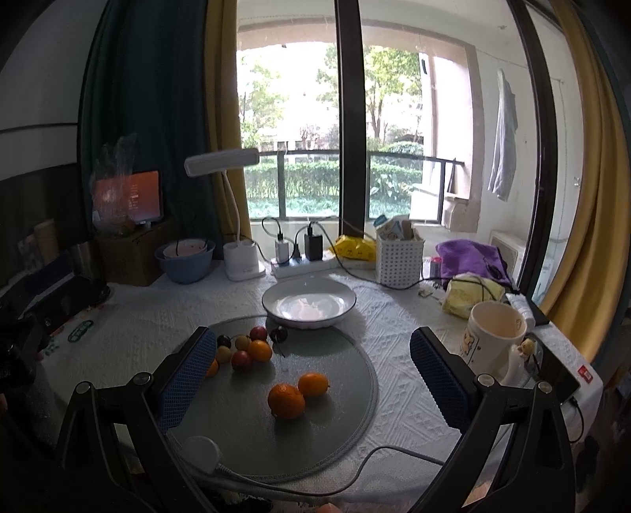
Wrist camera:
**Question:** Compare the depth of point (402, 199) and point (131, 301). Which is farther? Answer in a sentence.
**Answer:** Of point (402, 199) and point (131, 301), the one with the larger depth is point (402, 199).

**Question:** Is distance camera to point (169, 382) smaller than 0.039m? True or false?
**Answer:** False.

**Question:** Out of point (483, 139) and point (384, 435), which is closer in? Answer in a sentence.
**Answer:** Of point (483, 139) and point (384, 435), the one in front from the camera's view is point (384, 435).

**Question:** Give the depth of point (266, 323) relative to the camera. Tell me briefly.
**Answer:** Point (266, 323) lies at roughly 0.42m from the camera.

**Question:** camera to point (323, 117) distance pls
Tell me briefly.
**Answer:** The camera's distance to point (323, 117) comes out to 1.66m.

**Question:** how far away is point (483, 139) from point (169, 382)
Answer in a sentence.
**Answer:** In the real scene, point (169, 382) and point (483, 139) are separated by 2.53m, point to point.

